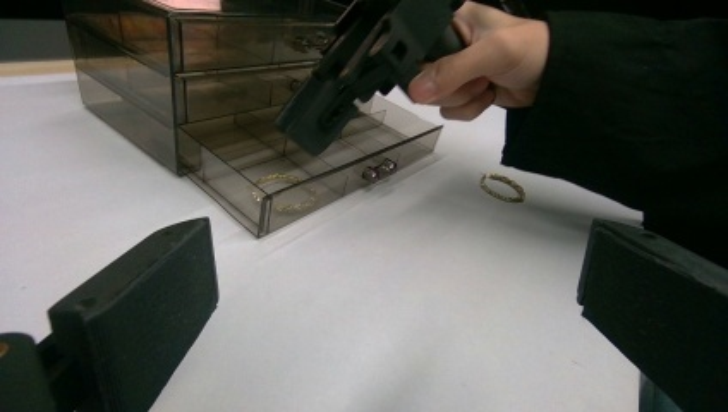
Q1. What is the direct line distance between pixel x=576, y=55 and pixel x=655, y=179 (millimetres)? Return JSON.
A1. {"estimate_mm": 102}

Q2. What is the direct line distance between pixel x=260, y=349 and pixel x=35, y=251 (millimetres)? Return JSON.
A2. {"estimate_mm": 124}

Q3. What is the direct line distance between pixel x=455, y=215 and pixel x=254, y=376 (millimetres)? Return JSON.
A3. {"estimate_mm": 194}

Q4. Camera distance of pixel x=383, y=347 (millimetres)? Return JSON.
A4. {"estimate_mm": 183}

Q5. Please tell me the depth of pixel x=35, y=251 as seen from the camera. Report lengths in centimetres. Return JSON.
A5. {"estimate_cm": 18.3}

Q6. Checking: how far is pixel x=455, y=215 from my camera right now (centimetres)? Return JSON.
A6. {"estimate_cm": 29.6}

